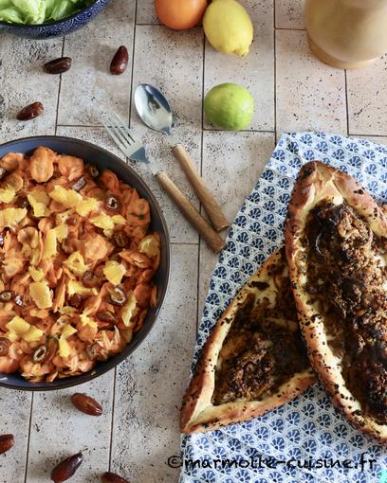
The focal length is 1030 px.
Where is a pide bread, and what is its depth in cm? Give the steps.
Position in the image: (250, 354)
Endpoints: (212, 428), (283, 248)
Size in pixels = sqrt((283 - 212)^2 + (428 - 248)^2) = 193 px
Actual size ≈ 20.4 cm
Distance from the camera = focal length * actual size / size in pixels = 1030 * 20.4 / 193 = 108.9 cm
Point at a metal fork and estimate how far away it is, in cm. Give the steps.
Position in the image: (161, 177)
Endpoints: (104, 115), (222, 248)
Size in pixels = sqrt((222 - 104)^2 + (248 - 115)^2) = 178 px
Actual size ≈ 20.5 cm
Distance from the camera = focal length * actual size / size in pixels = 1030 * 20.5 / 178 = 118.6 cm
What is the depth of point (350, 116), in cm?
121.3
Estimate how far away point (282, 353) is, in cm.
108.5
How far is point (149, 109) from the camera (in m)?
1.201
